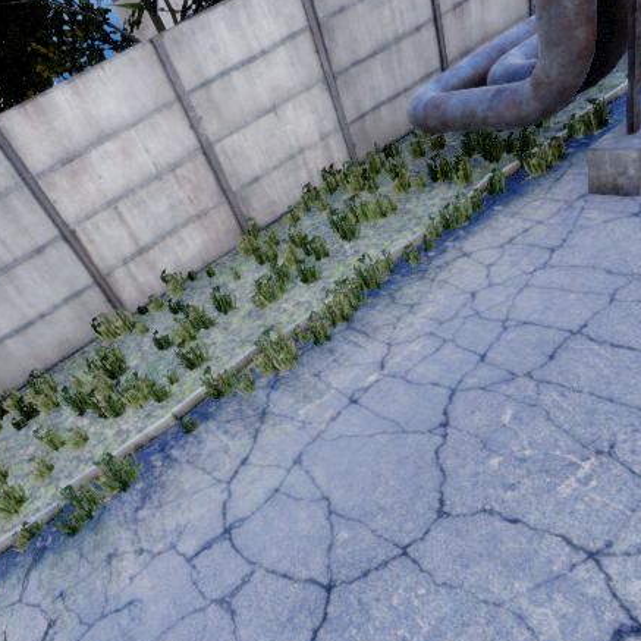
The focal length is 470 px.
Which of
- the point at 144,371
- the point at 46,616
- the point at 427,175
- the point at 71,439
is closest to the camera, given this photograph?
the point at 46,616

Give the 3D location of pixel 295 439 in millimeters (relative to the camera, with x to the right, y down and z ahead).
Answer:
(-273, 1201, 4652)

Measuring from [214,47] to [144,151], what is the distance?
215 cm

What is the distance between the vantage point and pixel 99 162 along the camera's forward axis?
24.7ft

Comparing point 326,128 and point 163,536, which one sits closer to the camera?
point 163,536

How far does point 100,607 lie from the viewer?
12.3ft

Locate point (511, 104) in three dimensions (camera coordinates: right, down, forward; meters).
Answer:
(2.46, -2.83, 6.75)

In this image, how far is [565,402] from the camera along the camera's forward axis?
4.04m

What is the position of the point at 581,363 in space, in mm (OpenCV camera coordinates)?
(2204, 382, 4322)

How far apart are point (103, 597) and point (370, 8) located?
10.5 m

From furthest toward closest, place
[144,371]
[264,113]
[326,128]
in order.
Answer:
[326,128] > [264,113] > [144,371]

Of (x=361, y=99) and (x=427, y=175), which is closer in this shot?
(x=427, y=175)

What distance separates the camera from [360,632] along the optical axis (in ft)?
10.0

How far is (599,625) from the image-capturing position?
2.76m

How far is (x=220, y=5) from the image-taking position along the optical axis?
8015mm

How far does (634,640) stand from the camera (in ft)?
8.75

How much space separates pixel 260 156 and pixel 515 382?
6722mm

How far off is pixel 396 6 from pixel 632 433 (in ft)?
30.8

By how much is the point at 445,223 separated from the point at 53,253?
6231mm

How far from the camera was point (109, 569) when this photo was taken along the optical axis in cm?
405

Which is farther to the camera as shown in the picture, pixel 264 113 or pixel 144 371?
pixel 264 113

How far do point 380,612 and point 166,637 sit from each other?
5.52 feet

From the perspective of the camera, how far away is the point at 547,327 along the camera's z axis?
4.80 metres
